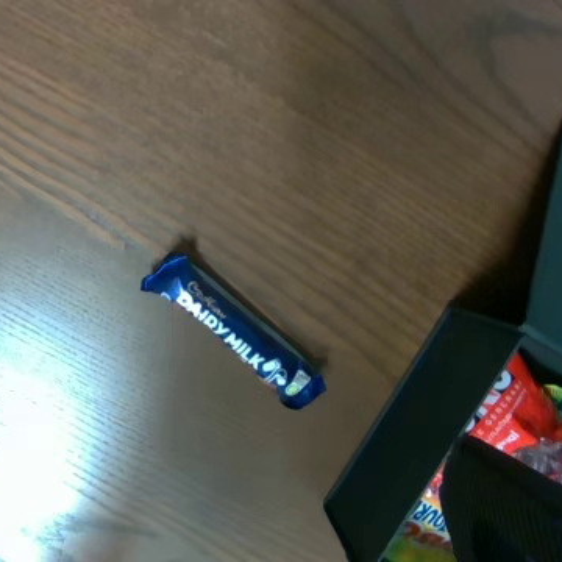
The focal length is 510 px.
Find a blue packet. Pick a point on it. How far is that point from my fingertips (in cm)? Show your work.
Where the fingertips would meet: pixel (201, 461), depth ≈ 9.5 cm
Blue packet: pixel (180, 281), depth ≈ 33.2 cm
Forward = object depth - fingertip depth = 33.2 - 9.5 = 23.7 cm
Right of the fingertips ≈ -1.6 cm
Down from the fingertips ≈ -3.4 cm
Total distance = √(forward² + right² + down²) = √(23.7² + (-1.6)² + (-3.4)²) = 24.0 cm
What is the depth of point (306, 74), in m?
0.34
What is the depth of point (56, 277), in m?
0.35
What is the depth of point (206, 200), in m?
0.35
